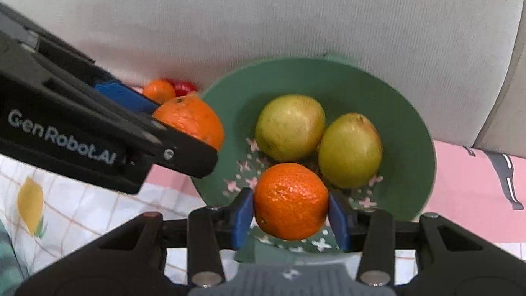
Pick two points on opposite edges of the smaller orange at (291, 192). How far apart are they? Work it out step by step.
True size: about 3.6 cm
Edges: (291, 162), (291, 240)
Size in pixels = 240 - 162 = 78 px
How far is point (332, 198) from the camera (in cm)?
12.0
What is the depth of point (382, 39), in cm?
28.4
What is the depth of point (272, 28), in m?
0.300
